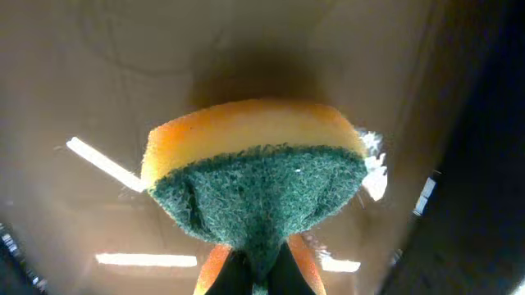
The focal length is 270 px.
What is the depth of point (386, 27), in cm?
7.2
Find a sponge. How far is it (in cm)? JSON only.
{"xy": [255, 180], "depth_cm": 6.5}
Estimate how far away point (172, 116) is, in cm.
8.9
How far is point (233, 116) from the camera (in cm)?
6.9
